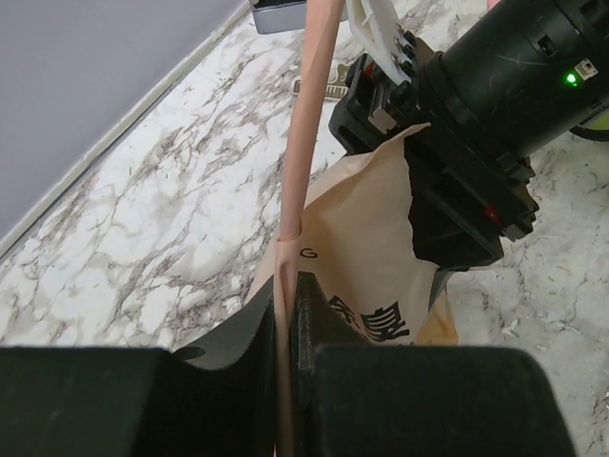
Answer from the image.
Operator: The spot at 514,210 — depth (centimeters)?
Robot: Maybe 15.6 centimeters.
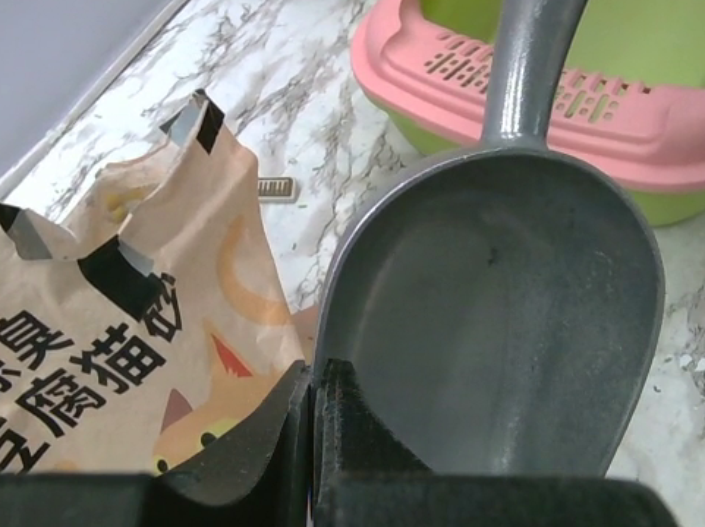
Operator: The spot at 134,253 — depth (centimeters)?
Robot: Maybe 22.9 centimeters.
